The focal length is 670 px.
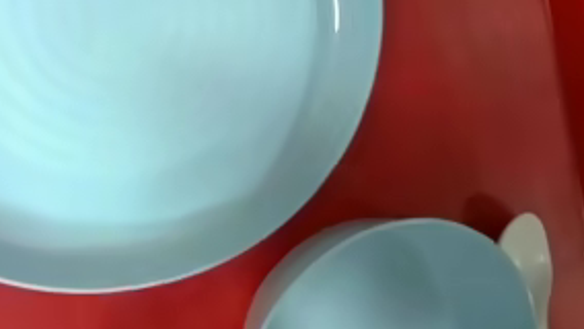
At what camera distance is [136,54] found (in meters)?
0.236

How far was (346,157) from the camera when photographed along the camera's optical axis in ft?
0.882

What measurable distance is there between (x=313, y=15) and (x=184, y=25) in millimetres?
48

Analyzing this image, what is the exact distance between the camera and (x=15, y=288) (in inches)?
9.44

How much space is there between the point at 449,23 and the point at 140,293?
162 mm

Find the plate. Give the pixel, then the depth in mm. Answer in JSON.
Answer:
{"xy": [54, 17], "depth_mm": 227}

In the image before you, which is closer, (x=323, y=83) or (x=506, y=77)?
(x=323, y=83)

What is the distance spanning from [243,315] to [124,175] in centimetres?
7.2

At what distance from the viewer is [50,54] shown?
0.228m

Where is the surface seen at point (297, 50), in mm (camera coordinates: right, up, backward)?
(3, 43, -252)

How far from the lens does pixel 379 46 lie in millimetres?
243

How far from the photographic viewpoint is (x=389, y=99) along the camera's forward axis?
0.888 ft

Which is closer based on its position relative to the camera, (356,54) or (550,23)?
(356,54)

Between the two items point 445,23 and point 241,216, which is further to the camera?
point 445,23

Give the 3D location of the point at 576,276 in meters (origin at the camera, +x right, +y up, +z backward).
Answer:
(0.140, -0.055, -0.317)

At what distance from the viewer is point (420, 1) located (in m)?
0.268

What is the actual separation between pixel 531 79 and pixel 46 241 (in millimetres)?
208

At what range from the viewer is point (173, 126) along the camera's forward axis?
0.244m
